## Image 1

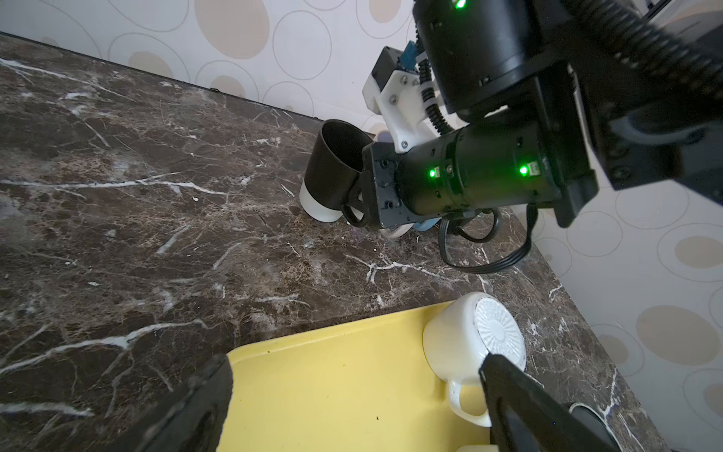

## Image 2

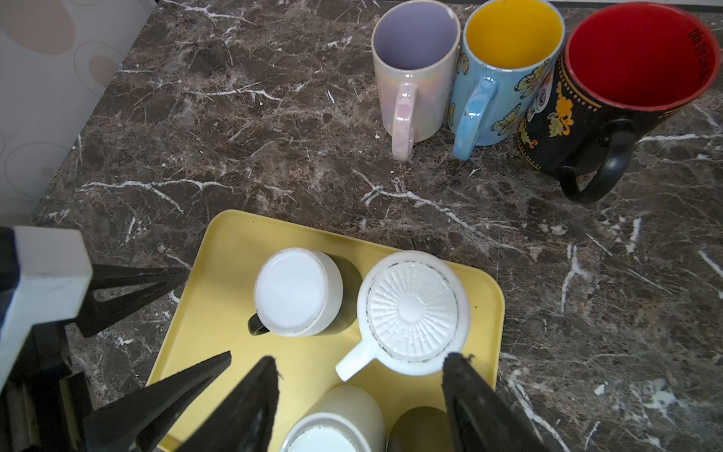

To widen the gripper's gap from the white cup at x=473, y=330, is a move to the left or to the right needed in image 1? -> left
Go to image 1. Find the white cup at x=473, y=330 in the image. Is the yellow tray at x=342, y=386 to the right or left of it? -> left
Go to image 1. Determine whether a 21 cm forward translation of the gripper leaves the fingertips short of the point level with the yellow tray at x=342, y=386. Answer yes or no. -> no
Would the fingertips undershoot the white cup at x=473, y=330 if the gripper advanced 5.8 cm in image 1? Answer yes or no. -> yes
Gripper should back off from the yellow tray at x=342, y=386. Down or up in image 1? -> up
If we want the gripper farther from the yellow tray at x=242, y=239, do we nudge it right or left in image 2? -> right
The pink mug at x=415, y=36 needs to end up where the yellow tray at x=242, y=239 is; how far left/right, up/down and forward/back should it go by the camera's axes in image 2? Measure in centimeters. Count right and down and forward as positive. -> -22.5, 21.5, 6.8
